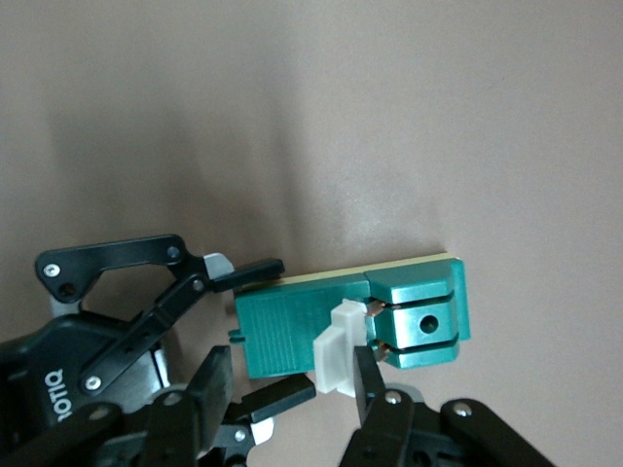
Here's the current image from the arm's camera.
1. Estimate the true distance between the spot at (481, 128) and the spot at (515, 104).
24 mm
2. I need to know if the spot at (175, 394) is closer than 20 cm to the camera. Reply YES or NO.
YES
